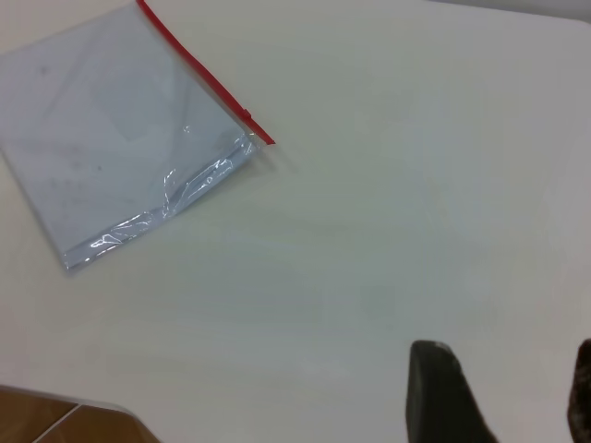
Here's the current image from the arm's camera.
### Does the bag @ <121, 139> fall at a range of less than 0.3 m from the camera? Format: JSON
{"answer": false}

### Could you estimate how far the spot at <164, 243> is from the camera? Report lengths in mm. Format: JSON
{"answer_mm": 539}

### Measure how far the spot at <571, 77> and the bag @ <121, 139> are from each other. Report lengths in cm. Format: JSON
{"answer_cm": 50.8}

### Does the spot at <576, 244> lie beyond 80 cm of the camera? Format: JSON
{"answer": false}

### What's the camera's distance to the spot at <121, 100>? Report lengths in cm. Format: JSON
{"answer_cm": 62.9}

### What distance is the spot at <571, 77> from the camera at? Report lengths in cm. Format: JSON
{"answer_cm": 64.7}

